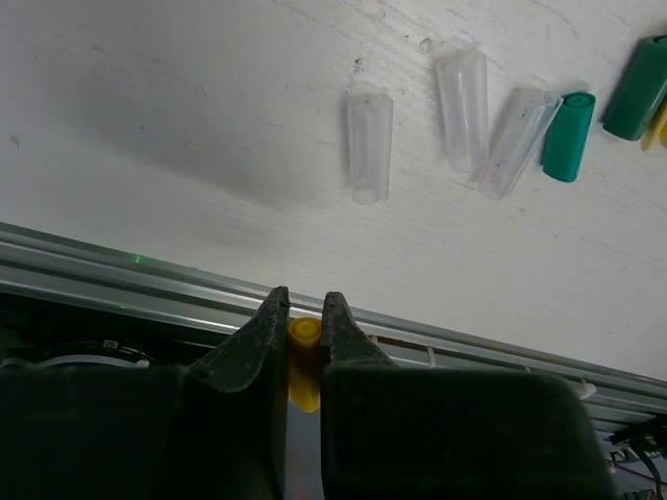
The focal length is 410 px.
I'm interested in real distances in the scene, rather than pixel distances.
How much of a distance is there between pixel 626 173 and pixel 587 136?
0.039 meters

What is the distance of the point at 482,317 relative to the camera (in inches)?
9.58

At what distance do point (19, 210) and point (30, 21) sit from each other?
0.081 meters

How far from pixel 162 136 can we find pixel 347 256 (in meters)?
0.096

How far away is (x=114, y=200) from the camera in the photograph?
0.533ft

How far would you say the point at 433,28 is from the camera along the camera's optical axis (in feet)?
0.392

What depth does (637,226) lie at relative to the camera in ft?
0.621

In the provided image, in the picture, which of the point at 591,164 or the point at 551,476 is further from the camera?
the point at 591,164

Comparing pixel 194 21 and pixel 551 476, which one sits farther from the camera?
pixel 194 21

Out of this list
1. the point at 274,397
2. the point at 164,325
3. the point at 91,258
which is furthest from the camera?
the point at 164,325

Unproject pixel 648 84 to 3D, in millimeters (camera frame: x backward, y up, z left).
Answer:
(-127, 53, -101)

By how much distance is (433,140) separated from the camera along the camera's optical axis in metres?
0.149

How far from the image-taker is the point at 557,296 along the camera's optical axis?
230mm

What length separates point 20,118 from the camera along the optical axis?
0.134m

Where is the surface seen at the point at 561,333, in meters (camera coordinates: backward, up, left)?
(-0.264, -0.052, -0.154)

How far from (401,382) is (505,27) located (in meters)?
0.126

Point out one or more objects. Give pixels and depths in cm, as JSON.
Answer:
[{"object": "stubby yellow plastic cap", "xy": [303, 344], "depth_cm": 12.3}]

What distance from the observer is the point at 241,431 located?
65mm
